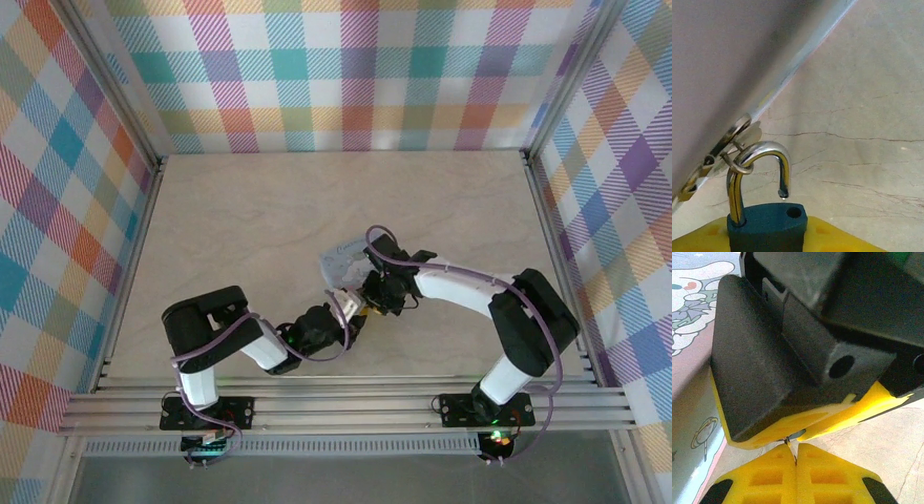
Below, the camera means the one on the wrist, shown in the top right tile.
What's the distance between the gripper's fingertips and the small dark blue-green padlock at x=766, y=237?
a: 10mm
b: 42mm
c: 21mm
c: 21mm
